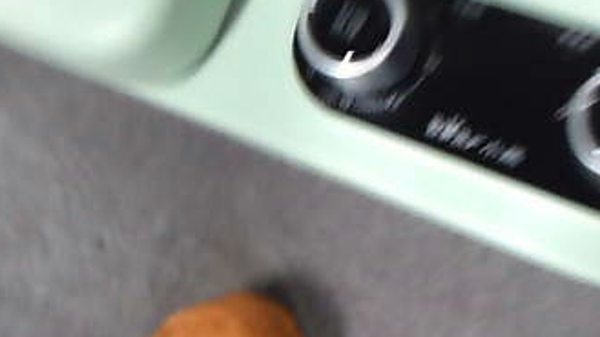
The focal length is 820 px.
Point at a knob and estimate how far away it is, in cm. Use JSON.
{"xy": [358, 33], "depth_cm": 23.9}
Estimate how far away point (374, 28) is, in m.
0.24
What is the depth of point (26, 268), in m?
0.35
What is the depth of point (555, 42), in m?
0.24
